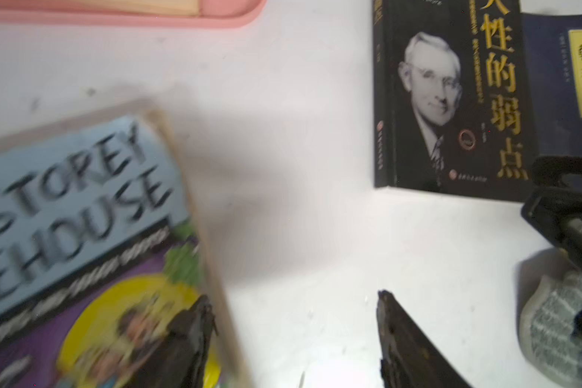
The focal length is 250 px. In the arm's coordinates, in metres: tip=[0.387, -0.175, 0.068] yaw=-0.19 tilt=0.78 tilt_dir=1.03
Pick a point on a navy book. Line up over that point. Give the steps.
Navy book: at (574, 97)
Going straight down, the gripper lands at: (261, 279)
Gap right in the picture ≈ 0.327 m
Gap up in the picture ≈ 0.154 m
Picture right, in the arm's axes = (cos(yaw), sin(yaw)) = (cos(-0.19), sin(-0.19)) = (0.982, -0.189)
Picture up, in the arm's axes = (-sin(yaw), cos(yaw)) = (0.189, 0.982)
Move = gap right × picture right + gap up × picture up = 0.327 × (0.982, -0.189) + 0.154 × (0.189, 0.982) = (0.350, 0.089) m
Goal = tip + move = (0.387, -0.175) + (0.350, 0.089) = (0.737, -0.086) m
Length of the move = √(0.350² + 0.089²) = 0.361 m
Lined up to begin with (within 0.02 m)? 0.361 ≥ 0.02, so no
